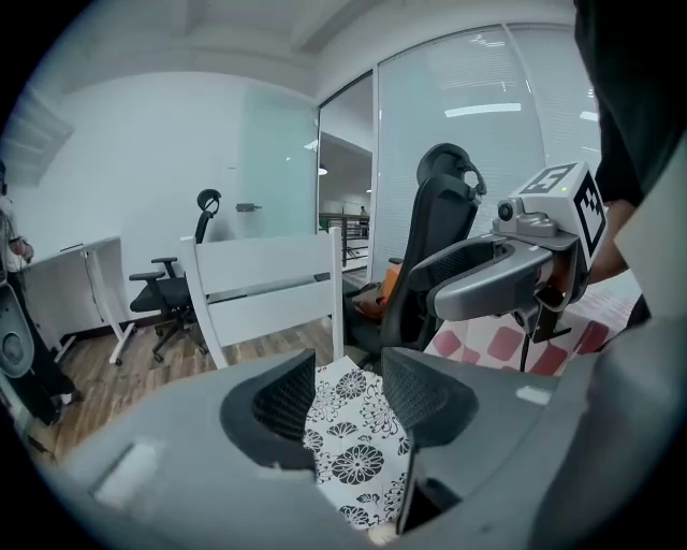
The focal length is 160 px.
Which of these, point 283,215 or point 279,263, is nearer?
point 279,263

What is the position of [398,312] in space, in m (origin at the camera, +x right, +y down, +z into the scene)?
(0.184, 0.141, 0.527)

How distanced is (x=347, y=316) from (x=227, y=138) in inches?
74.04

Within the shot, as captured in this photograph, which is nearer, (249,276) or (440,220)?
(249,276)

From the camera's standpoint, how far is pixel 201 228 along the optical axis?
0.827m

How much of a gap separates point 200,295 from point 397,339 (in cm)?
58.0

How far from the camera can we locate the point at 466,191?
366 millimetres

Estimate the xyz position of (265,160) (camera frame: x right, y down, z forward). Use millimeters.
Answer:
(-810, -1129, 1365)

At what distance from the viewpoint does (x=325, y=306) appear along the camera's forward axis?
44.9 centimetres

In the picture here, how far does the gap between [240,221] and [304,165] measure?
94.3cm

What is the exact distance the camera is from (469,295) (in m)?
0.078

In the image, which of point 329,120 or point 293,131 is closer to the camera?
point 293,131

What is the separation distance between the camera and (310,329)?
4.404ft

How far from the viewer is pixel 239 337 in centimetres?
31.8

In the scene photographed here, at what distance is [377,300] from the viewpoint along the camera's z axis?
599 mm

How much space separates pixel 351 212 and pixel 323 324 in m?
2.024

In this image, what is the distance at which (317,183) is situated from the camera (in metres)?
1.794
